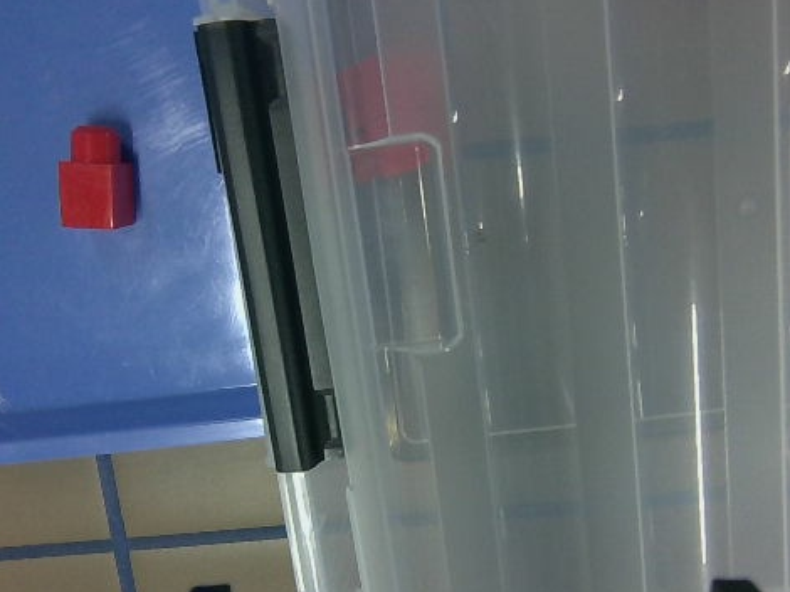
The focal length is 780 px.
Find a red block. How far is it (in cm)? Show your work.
Location: (94, 187)
Edge pixels: (96, 125), (96, 229)
Size in the image = 229 - 125 = 104 px
True size ~ 6.0 cm
Depth = focal length * true size / size in the image = 780 * 6.0 / 104 = 45.0 cm
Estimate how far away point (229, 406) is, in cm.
49.1
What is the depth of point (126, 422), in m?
0.49
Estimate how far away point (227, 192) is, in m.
0.30
